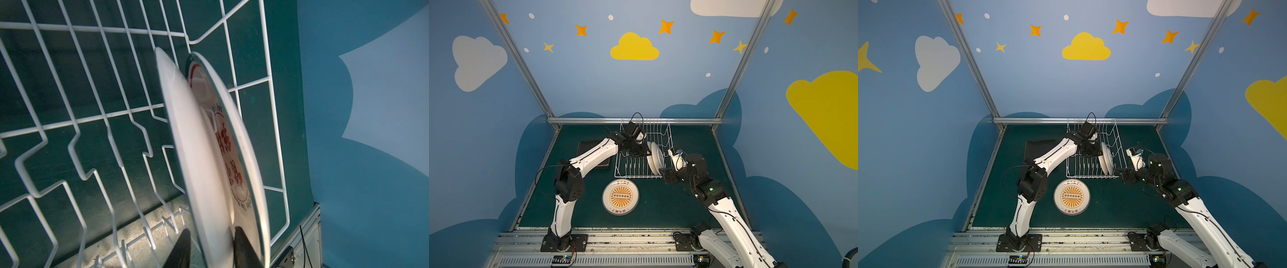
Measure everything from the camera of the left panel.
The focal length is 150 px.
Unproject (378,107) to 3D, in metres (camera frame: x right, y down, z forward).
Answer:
(0.427, -0.099, 0.384)

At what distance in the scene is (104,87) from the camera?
17.0 cm

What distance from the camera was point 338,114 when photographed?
446mm

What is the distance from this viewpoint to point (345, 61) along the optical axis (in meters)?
0.401

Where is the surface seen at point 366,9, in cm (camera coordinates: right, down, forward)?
(35.9, -30.1, 35.1)

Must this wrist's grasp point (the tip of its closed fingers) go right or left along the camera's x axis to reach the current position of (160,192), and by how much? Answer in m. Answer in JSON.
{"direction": "left", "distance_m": 0.075}

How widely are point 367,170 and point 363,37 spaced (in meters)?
0.334

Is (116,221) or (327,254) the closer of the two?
(116,221)

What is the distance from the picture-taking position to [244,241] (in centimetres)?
6.8

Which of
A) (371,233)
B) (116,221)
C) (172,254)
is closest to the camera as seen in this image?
(172,254)

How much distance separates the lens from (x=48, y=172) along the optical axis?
155 mm

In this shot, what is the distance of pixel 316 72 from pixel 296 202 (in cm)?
37.9

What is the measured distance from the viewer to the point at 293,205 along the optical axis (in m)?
0.465

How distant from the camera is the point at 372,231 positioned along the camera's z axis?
474mm

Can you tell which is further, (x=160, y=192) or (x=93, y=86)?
(x=160, y=192)

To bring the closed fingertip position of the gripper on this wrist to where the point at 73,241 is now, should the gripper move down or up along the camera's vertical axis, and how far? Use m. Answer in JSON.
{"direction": "down", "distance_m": 0.049}

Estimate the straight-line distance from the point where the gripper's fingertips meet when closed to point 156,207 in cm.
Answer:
15.4

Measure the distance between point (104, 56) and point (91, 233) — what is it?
0.637 ft

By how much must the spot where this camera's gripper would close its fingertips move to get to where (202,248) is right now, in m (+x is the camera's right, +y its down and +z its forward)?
(-0.003, -0.014, -0.035)

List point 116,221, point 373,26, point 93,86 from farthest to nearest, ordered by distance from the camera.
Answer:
point 373,26, point 116,221, point 93,86

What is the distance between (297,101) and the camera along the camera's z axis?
43.5 centimetres

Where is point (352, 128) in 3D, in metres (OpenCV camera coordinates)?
(0.409, -0.053, 0.432)

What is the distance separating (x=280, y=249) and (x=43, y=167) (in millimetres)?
539

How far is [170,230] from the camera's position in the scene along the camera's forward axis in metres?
0.238

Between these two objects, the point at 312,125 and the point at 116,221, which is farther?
the point at 312,125

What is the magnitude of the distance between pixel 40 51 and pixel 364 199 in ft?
2.462

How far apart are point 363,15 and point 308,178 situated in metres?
0.421
